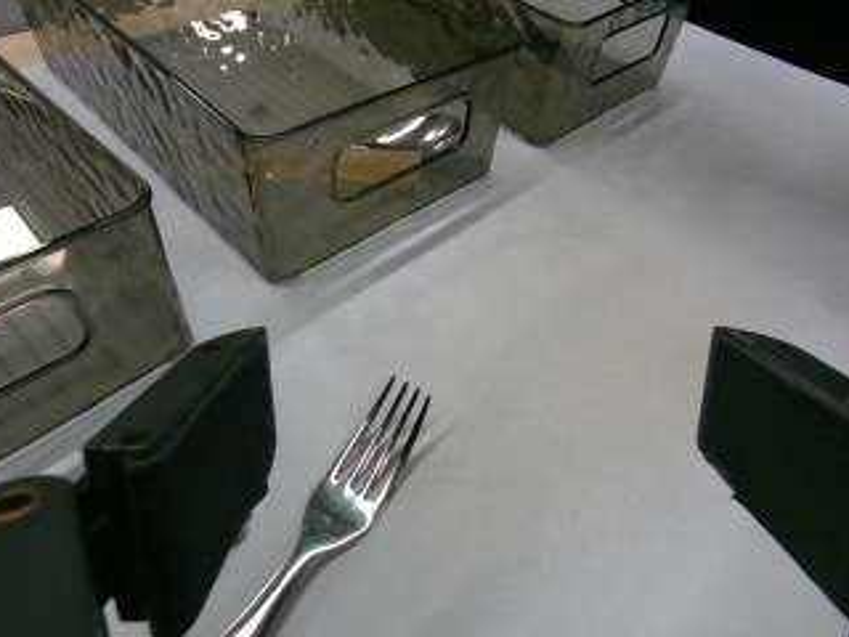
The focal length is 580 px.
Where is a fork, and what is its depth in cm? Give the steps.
Location: (346, 497)
Endpoints: (308, 503), (359, 537)
Size in the image = √((359 − 308)² + (537 − 503)²) = 61 px
Real size ≈ 2.1 cm
Distance from the camera = focal length × real size / size in the image = 580 × 2.1 / 61 = 20.0 cm
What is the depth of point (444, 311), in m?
0.263
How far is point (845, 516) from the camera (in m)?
0.070
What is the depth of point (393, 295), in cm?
26.7
